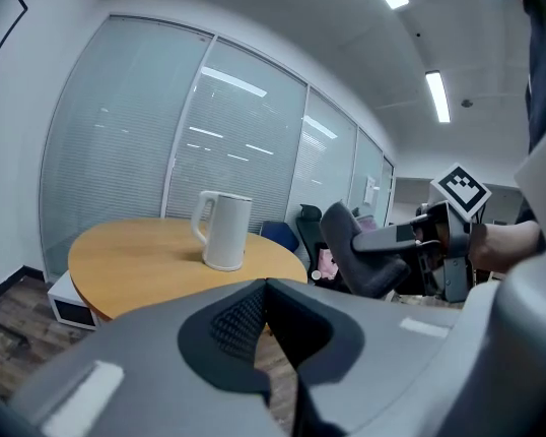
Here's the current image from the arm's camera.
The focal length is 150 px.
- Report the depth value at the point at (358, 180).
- 2191 millimetres.
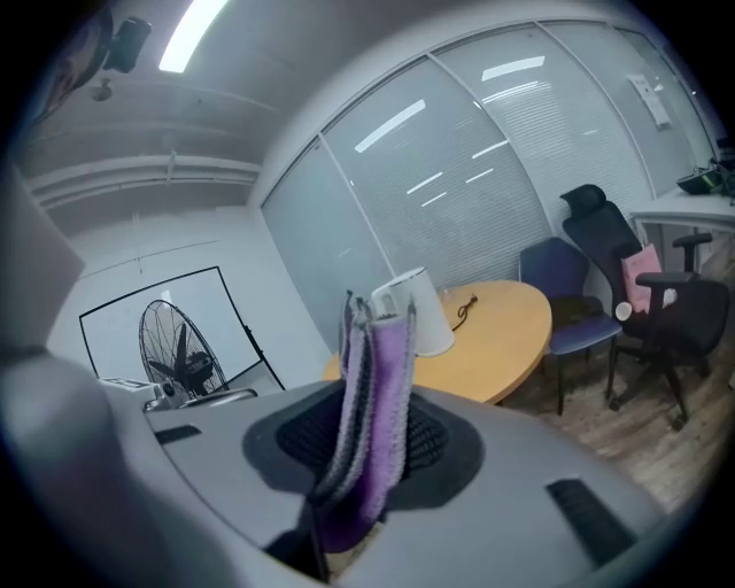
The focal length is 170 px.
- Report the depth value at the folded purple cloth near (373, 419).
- 73 millimetres.
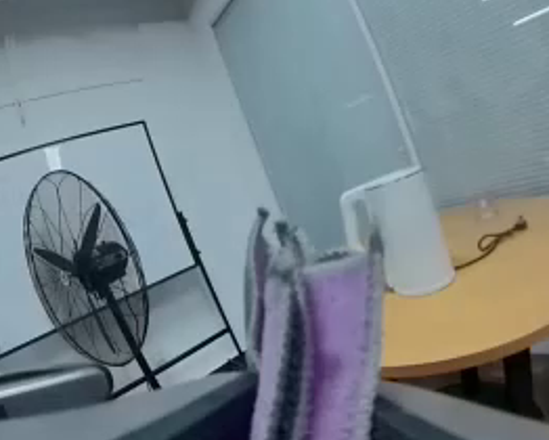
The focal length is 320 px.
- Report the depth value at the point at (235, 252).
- 2099 millimetres.
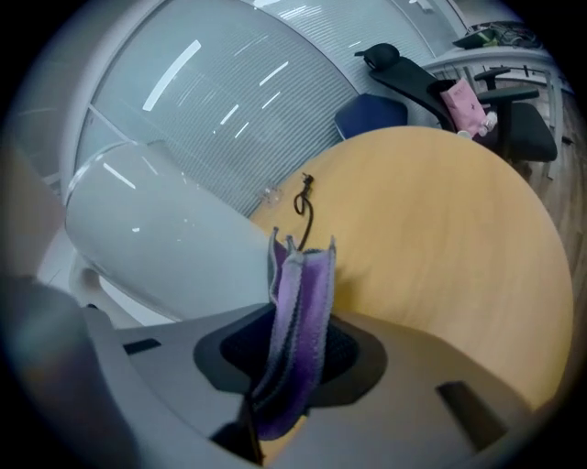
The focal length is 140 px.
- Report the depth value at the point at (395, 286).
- 103 millimetres.
